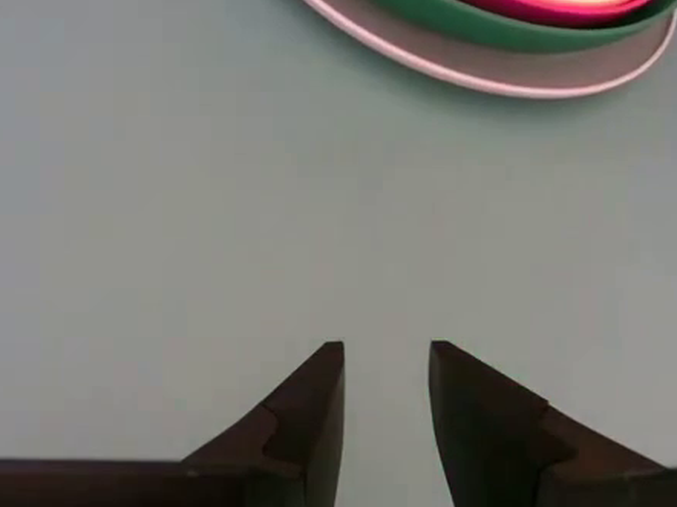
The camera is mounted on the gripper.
Using the gripper's own axes, the move from the fingertips to the pink plate at pixel (x=484, y=69) is 5.4 centimetres right, 6.6 centimetres up and 13.9 centimetres forward.
